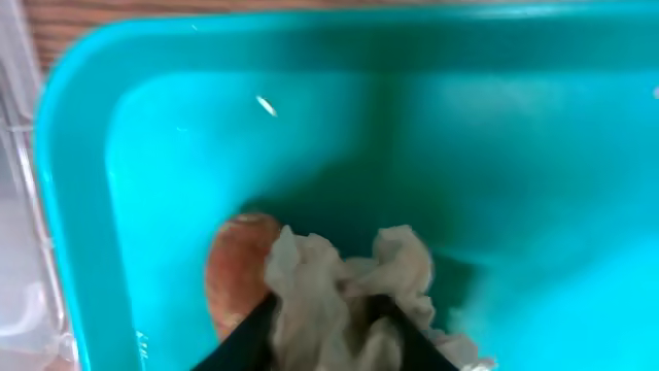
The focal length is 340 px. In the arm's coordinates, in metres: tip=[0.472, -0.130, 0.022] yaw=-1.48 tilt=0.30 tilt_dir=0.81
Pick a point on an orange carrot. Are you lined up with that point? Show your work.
Orange carrot: at (239, 270)
Spot straight below the gripper: (326, 304)
Gap right in the picture ≈ -0.027 m
Gap up in the picture ≈ 0.008 m
Picture right, in the arm's axes = (cos(yaw), sin(yaw)) = (cos(-1.48), sin(-1.48)) = (0.091, -0.996)
Picture up, in the arm's axes = (-sin(yaw), cos(yaw)) = (0.996, 0.091)
Move = gap right × picture right + gap up × picture up = -0.027 × (0.091, -0.996) + 0.008 × (0.996, 0.091) = (0.006, 0.028) m
New position = tip + move = (0.472, -0.130) + (0.006, 0.028) = (0.478, -0.102) m
Length of the move = √(0.006² + 0.028²) = 0.029 m
Lined up (within 0.02 m)? 0.029 ≥ 0.02, so no
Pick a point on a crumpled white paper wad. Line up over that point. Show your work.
Crumpled white paper wad: at (350, 283)
Spot straight below the gripper: (326, 304)
Gap right in the picture ≈ 0.007 m
Gap up in the picture ≈ 0.010 m
Picture right, in the arm's axes = (cos(yaw), sin(yaw)) = (cos(-1.48), sin(-1.48)) = (0.091, -0.996)
Picture up, in the arm's axes = (-sin(yaw), cos(yaw)) = (0.996, 0.091)
Move = gap right × picture right + gap up × picture up = 0.007 × (0.091, -0.996) + 0.010 × (0.996, 0.091) = (0.011, -0.006) m
New position = tip + move = (0.472, -0.130) + (0.011, -0.006) = (0.483, -0.136) m
Length of the move = √(0.011² + (-0.006)²) = 0.013 m
Lined up before moving (within 0.02 m)? 0.013 < 0.02, so yes
